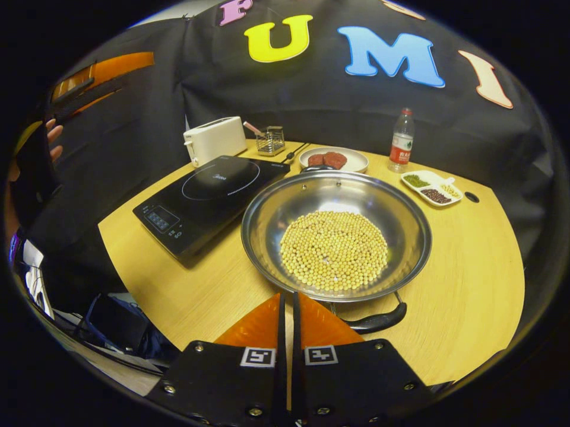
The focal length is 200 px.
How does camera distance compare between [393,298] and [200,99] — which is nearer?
[393,298]

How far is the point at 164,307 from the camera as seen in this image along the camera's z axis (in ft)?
0.699

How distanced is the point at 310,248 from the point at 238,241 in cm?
12.4

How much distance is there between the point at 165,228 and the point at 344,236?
30.6 centimetres

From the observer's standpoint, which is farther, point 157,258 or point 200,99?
point 200,99

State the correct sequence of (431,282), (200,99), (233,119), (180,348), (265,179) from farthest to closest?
1. (200,99)
2. (233,119)
3. (265,179)
4. (431,282)
5. (180,348)

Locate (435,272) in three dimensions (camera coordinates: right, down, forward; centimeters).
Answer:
(24.2, 10.5, 21.9)

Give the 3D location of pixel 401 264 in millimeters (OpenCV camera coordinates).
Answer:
(161, 79, 217)

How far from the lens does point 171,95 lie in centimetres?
72.9

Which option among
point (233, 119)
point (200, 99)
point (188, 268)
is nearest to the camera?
point (188, 268)

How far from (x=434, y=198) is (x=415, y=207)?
18.8 centimetres

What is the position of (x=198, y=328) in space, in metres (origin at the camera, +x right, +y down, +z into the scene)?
(-0.116, 0.174, 0.191)

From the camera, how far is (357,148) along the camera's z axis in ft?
2.103

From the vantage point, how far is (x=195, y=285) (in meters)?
0.250

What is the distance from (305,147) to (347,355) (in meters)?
0.725

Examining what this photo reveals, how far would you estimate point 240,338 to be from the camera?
0.079 m

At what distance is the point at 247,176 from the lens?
0.417m

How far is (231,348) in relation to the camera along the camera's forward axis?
0.064 m

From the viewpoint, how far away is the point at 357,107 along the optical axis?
1.752 feet

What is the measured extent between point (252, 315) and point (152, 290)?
250mm

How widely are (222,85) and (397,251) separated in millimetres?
1001

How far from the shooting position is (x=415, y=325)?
16.1 centimetres
